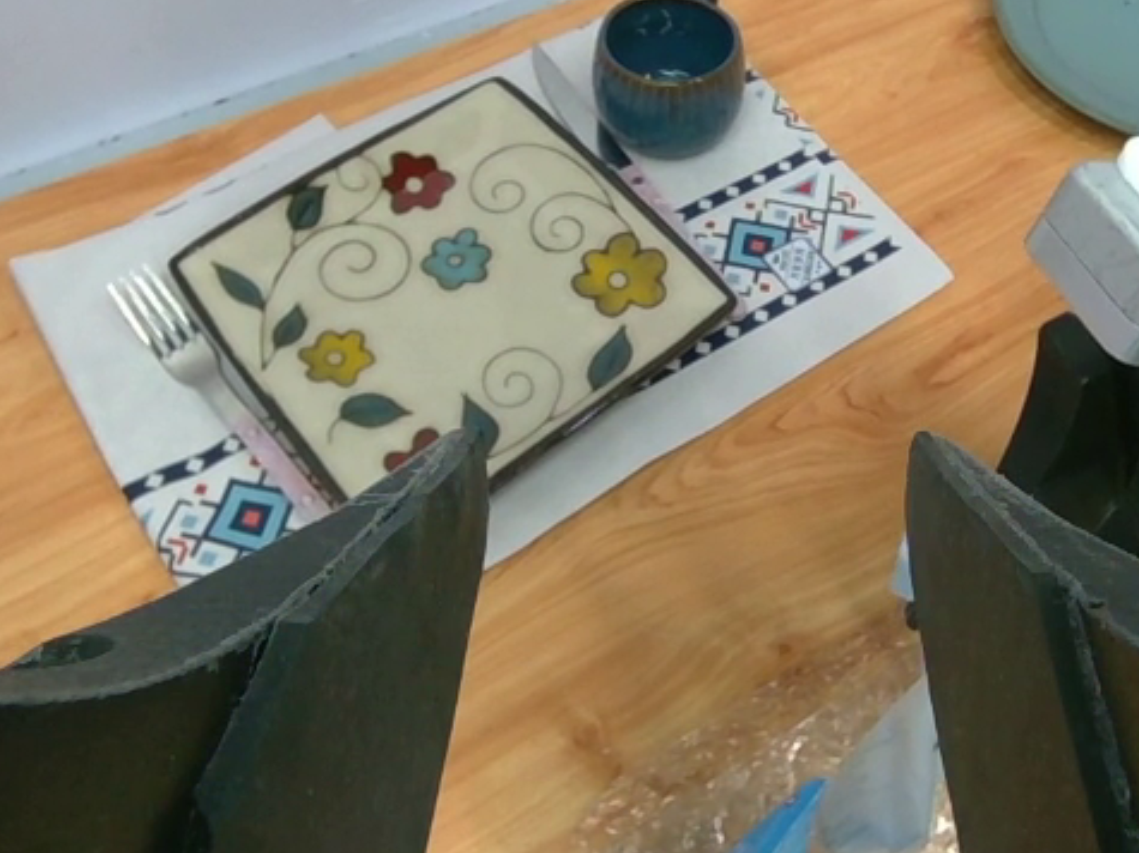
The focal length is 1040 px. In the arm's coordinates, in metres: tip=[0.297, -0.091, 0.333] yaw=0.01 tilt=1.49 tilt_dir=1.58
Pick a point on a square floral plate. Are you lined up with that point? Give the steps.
Square floral plate: at (456, 286)
Spot straight below the gripper: (696, 827)
Gap right in the image ≈ -0.125 m
Gap up in the image ≈ 0.252 m
Image right, in the arm's axes = (cos(yaw), sin(yaw)) = (cos(0.01), sin(0.01)) = (1.000, 0.010)
Image up, in the arm's axes = (-sin(yaw), cos(yaw)) = (-0.010, 1.000)
Move = gap right * image right + gap up * image up = -0.125 * (1.000, 0.010) + 0.252 * (-0.010, 1.000) = (-0.128, 0.251) m
New position = tip + move = (0.297, -0.091) + (-0.128, 0.251) = (0.169, 0.160) m
Distance to move = sqrt((-0.128)^2 + 0.251^2) = 0.282 m
Lined up (within 0.02 m)? 0.282 >= 0.02, so no
